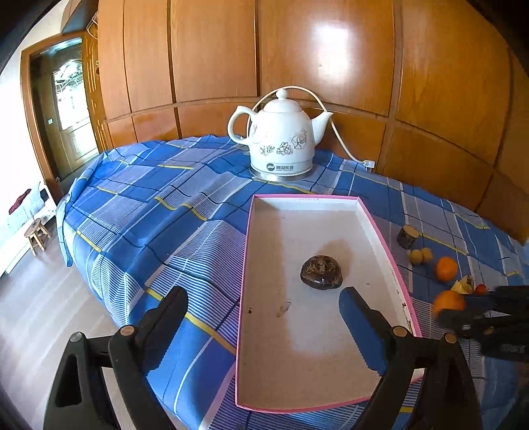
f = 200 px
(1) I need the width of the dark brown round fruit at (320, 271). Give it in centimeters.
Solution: It measures about 4.7 cm.
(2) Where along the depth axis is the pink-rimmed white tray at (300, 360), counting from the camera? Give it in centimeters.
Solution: Depth: 16.6 cm.
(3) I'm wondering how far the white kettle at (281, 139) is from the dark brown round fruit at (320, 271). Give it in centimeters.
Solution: About 27.2 cm, straight-line.
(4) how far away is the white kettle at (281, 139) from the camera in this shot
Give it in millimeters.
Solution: That's 370 mm.
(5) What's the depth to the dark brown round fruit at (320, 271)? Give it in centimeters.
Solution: Looks like 21.7 cm.
